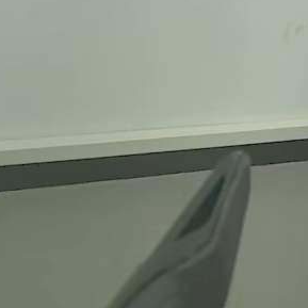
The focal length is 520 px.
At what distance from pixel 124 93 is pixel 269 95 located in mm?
158

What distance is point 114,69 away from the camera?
1.826 ft

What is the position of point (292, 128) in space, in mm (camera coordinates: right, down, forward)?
(163, -30, 625)

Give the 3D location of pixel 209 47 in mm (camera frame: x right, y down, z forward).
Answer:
(55, -110, 546)

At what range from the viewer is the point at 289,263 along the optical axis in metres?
0.564

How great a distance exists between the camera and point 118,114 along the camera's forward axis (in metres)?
0.598

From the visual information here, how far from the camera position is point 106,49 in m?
0.539

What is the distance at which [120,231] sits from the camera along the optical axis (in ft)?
1.984

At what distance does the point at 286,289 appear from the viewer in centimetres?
54.3

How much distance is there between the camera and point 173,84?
577mm

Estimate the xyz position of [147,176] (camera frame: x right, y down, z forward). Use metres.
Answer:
(-0.005, 0.026, 0.657)

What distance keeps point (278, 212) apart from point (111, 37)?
26.8 cm

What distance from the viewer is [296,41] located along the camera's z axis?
547mm

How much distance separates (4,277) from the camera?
0.575 metres
